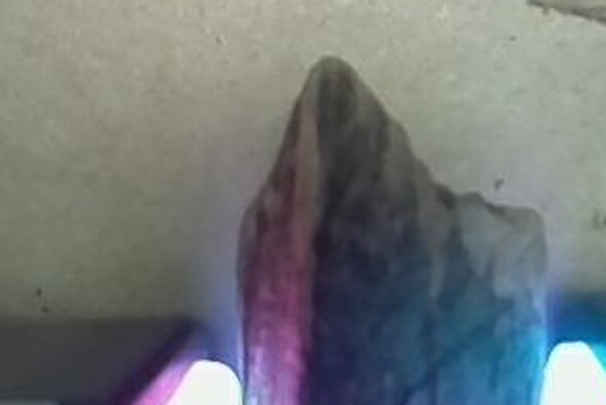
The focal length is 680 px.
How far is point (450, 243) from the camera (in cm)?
6.0
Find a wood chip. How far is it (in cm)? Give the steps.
Pixel: (389, 311)
Edges: (241, 328), (547, 328)
Size in the image = 547 - 241 = 306 px
True size ≈ 2.8 cm
Distance from the camera = focal length × true size / size in the image = 680 × 2.8 / 306 = 6.2 cm
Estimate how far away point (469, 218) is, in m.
0.06
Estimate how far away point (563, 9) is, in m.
0.06
